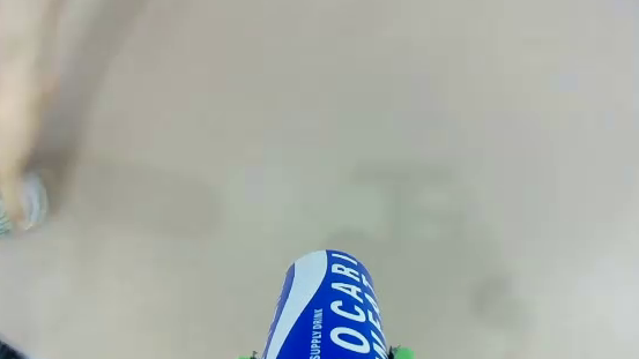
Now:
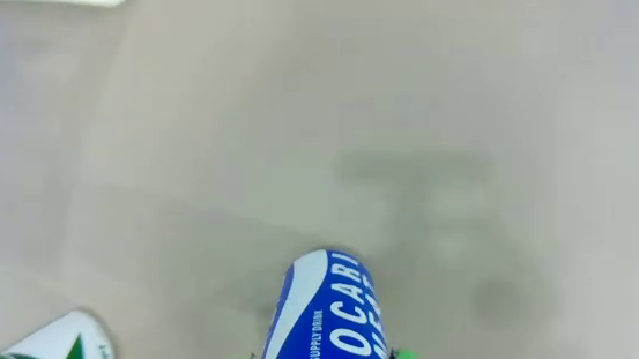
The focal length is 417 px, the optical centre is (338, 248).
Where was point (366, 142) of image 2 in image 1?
[178, 91]
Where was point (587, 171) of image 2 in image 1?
[344, 94]
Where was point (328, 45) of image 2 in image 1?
[159, 31]
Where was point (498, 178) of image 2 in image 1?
[268, 105]
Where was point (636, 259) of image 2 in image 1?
[400, 160]
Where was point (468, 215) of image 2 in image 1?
[246, 132]
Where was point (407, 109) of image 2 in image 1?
[205, 66]
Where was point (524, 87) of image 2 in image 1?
[290, 40]
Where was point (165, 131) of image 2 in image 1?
[64, 96]
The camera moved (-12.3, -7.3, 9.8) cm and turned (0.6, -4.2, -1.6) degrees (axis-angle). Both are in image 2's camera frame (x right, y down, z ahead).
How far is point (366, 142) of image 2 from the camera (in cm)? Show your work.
In image 1: (178, 91)
Lens distortion: too large to triangulate
Estimated depth ≈ 22.8 cm
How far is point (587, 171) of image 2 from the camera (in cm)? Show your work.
In image 1: (344, 94)
Lens distortion: too large to triangulate
Estimated depth ≈ 22.4 cm
